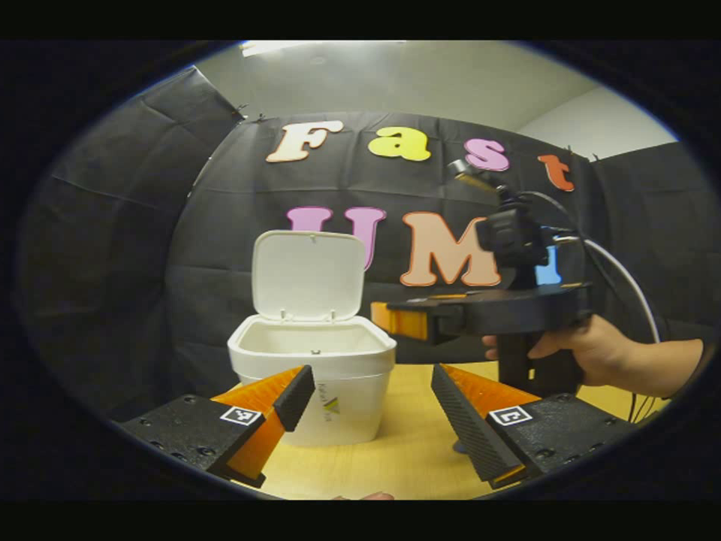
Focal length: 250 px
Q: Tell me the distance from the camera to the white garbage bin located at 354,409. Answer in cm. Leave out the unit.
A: 28.0
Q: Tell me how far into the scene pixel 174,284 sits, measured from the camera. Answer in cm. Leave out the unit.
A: 73.2
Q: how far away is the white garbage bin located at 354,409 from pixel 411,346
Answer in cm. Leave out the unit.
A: 50.9
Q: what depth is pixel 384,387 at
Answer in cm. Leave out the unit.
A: 28.5
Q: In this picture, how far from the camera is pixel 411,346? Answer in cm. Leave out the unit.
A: 75.1
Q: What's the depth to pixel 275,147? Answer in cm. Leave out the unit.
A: 79.5
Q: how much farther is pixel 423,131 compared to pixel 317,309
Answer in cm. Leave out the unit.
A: 33.6
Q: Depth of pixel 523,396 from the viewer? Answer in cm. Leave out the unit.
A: 7.8
